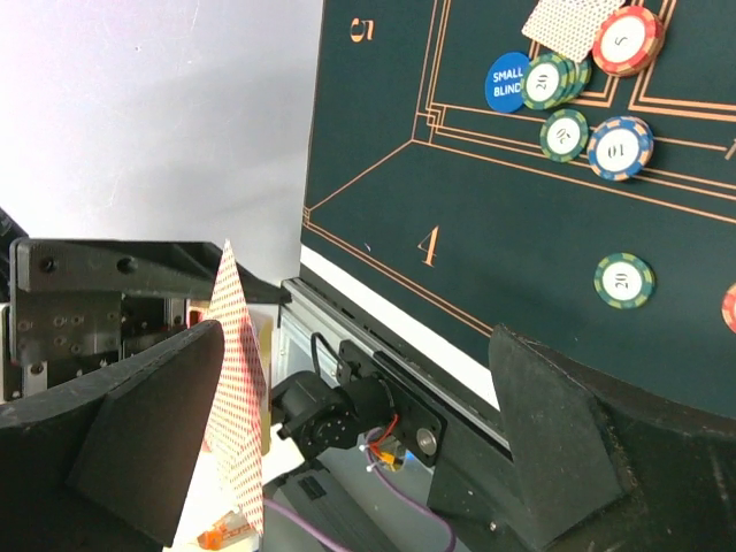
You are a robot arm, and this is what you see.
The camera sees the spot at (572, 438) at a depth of 9 cm.
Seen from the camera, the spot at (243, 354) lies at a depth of 15 cm.
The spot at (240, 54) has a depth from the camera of 58 cm.
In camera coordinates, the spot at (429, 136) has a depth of 47 cm.
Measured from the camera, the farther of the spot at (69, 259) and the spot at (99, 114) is the spot at (99, 114).
